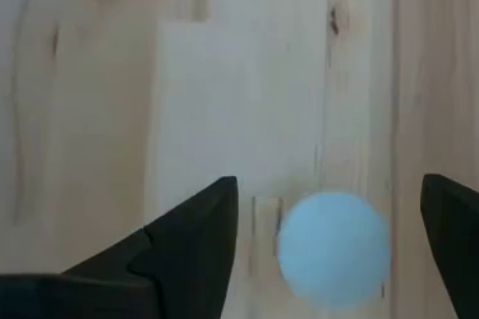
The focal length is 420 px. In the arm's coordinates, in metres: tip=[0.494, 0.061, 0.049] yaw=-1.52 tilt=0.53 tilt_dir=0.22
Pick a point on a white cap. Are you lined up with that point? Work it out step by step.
White cap: pixel (335, 246)
Spot straight below the gripper: (329, 195)
Offset right in the picture ≈ 0.000 m
Offset up in the picture ≈ -0.011 m
Picture right, in the arm's axes = (cos(yaw), sin(yaw)) = (cos(-1.52), sin(-1.52)) = (0.051, -0.999)
Picture up, in the arm's axes = (-sin(yaw), cos(yaw)) = (0.999, 0.051)
Move = offset right × picture right + offset up × picture up = 0.000 × (0.051, -0.999) + (-0.011) × (0.999, 0.051) = (-0.011, -0.001) m
Goal = tip + move = (0.494, 0.061) + (-0.011, -0.001) = (0.483, 0.060) m
Length of the move = √((-0.011)² + (-0.001)²) = 0.011 m
Lined up (within 0.02 m)? 0.011 < 0.02, so yes
